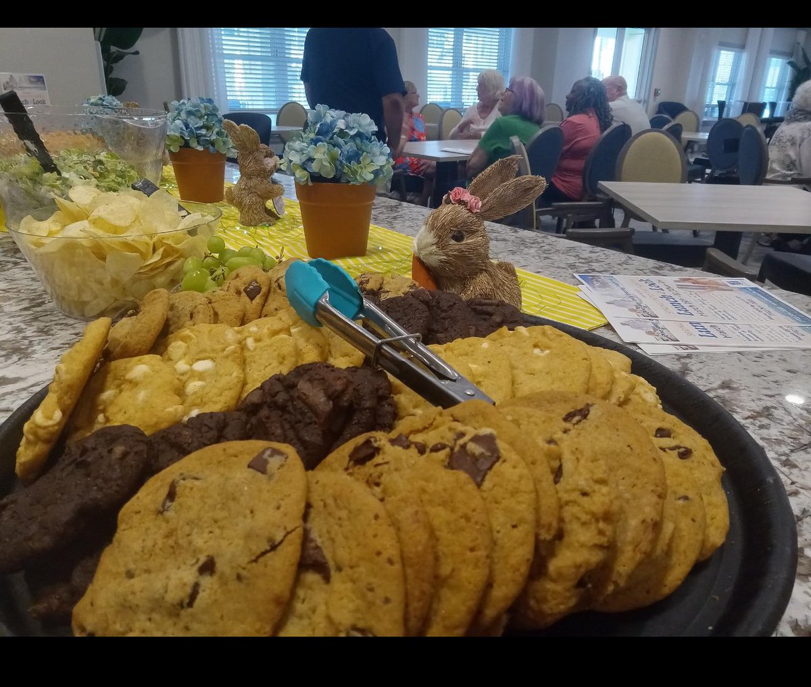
Operator: Need the glass bowl of potato chips at pixel (113, 247)'s length.
(A) 45.5 centimeters (B) 26.6 centimeters
Robot: B
